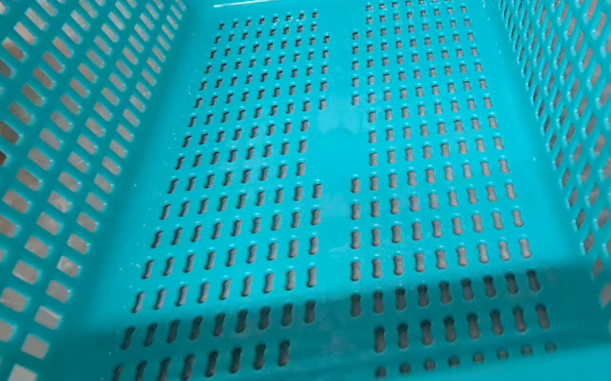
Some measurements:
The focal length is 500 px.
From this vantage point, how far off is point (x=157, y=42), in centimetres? 32.0cm, roughly.
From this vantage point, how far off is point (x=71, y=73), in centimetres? 25.5cm, roughly.
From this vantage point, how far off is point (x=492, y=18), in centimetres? 28.9cm, roughly.
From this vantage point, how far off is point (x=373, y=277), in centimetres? 20.3cm, roughly.
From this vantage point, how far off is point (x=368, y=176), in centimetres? 23.9cm, roughly.
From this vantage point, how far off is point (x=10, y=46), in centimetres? 23.2cm, roughly.
